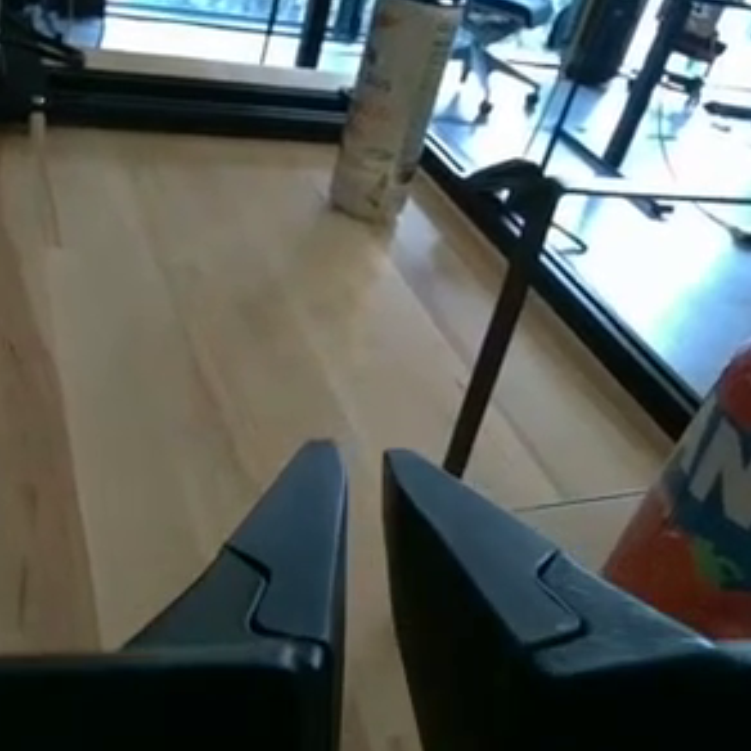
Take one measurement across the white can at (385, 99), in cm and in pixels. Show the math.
Physical span ≈ 5.6 cm
Opposite edges: (352, 90), (431, 113)
Apparent span = √((431 − 352)² + (113 − 90)²) = 82 px
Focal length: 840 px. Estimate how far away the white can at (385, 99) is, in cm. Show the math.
Depth = focal length × physical span / apparent span = 840 × 5.6 / 82 = 57.4 cm
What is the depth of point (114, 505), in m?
0.34
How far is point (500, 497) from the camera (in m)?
0.40
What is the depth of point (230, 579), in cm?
6.8
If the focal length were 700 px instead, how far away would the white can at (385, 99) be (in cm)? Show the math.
Depth = focal length × physical span / apparent span = 700 × 5.6 / 82 = 47.8 cm
